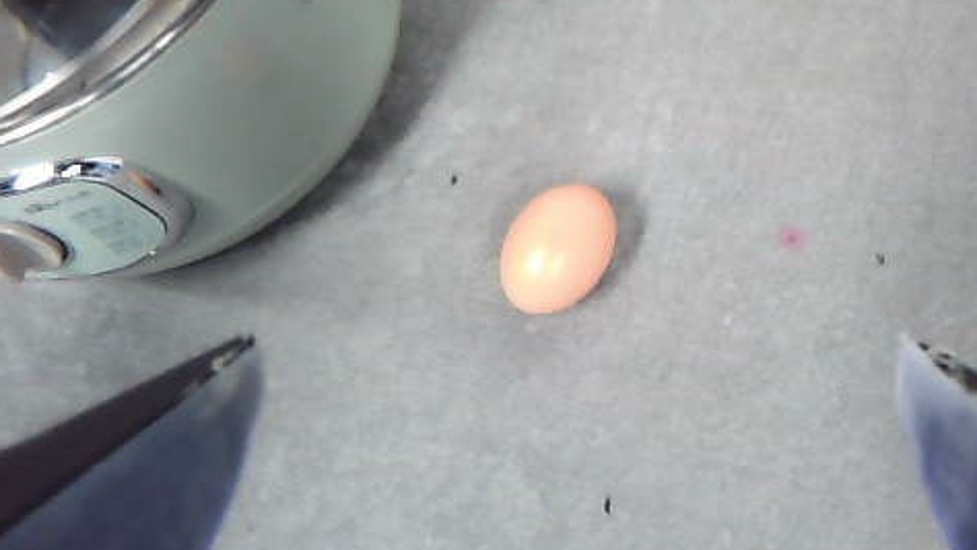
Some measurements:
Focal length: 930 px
Q1. With a barrier placed midway between the knob and the egg at (x=559, y=242), which side of it in the image, left or right, would the arm reach to grab the egg at (x=559, y=242)?
A1. right

Q2. If this photo were printed on clear film and viewed from the back, would the knob be on the left or right of the egg at (x=559, y=242)?
A2. right

